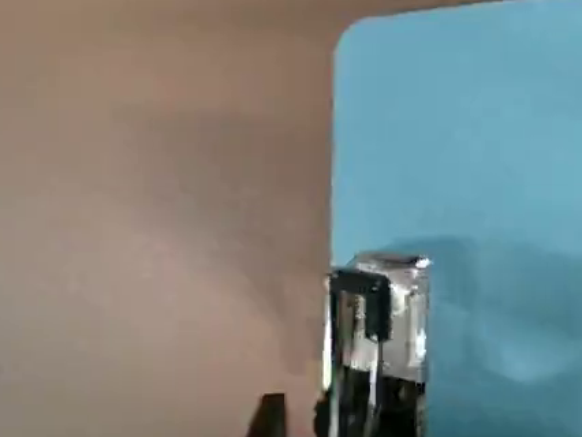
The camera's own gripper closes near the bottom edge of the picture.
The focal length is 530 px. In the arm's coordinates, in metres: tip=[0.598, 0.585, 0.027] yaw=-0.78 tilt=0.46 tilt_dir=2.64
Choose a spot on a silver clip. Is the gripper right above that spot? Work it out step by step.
Silver clip: at (377, 313)
Going straight down, the gripper lands at: (343, 394)
Error right in the image ≈ 0.026 m
Error up in the image ≈ 0.044 m
Image right, in the arm's axes = (cos(yaw), sin(yaw)) = (cos(-0.78), sin(-0.78)) = (0.711, -0.703)
Image up, in the arm's axes = (-sin(yaw), cos(yaw)) = (0.703, 0.711)
Move = error right · image right + error up · image up = 0.026 · (0.711, -0.703) + 0.044 · (0.703, 0.711) = (0.049, 0.013) m
Goal = tip + move = (0.598, 0.585) + (0.049, 0.013) = (0.647, 0.598) m
Length of the move = √(0.049² + 0.013²) = 0.051 m
Lined up (within 0.02 m)? 0.051 ≥ 0.02, so no
